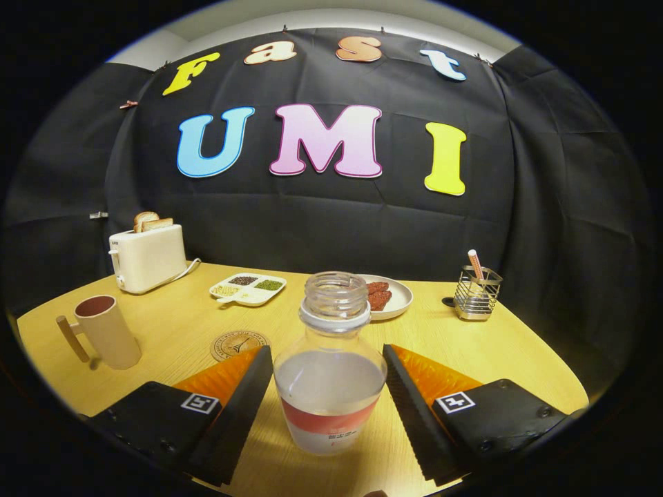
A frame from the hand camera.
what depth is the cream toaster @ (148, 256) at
41.5 cm
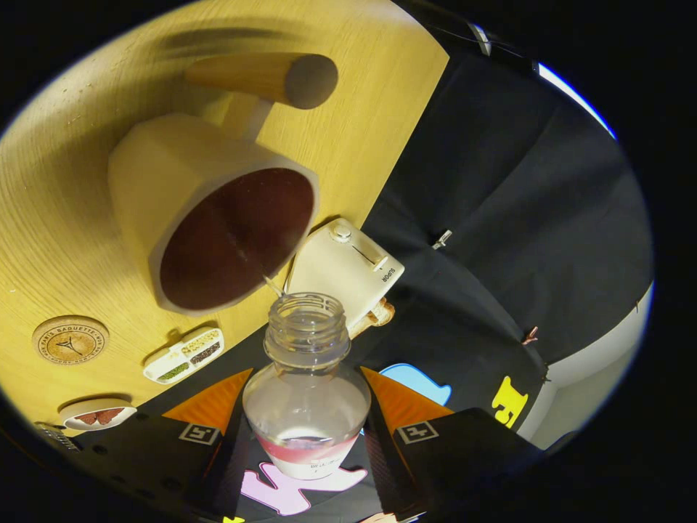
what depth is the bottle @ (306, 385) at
8.8 cm
